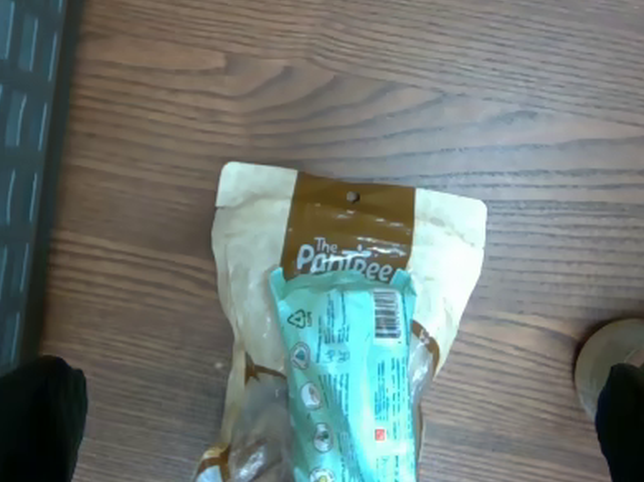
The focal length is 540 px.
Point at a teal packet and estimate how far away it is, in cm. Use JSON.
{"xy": [345, 312], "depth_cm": 26.6}
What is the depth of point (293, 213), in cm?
29.5
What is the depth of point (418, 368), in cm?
29.4
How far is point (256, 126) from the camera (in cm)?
31.7
